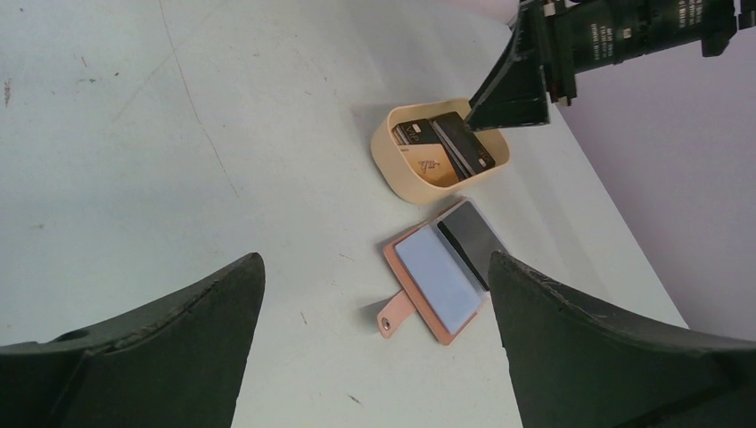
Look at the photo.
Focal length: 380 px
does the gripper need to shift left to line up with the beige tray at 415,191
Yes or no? No
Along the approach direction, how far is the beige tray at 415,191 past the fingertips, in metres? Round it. 0.18
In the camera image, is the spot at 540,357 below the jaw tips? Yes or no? Yes
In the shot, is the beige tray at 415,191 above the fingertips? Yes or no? Yes
